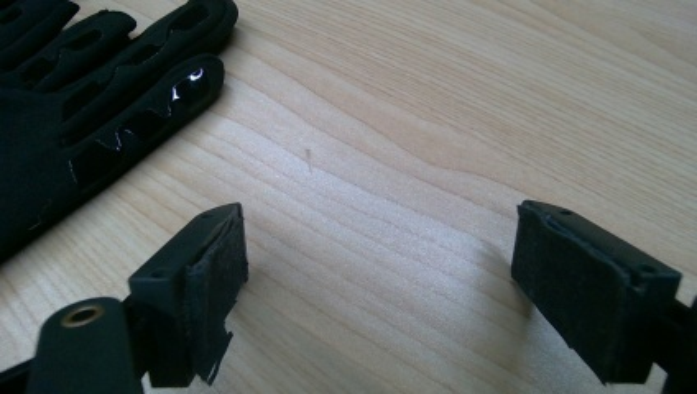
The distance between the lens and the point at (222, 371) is 9.1 centimetres.
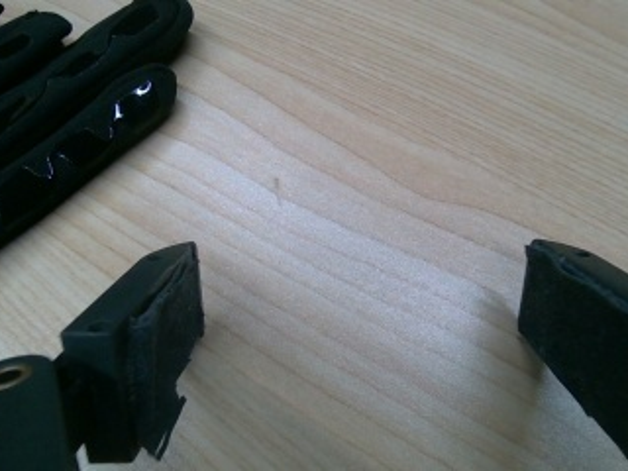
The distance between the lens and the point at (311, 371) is 9.8 centimetres.
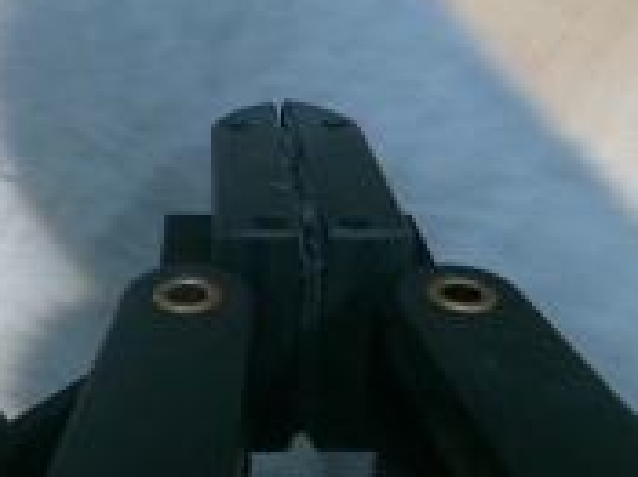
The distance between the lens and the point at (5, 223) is 14.2 centimetres.
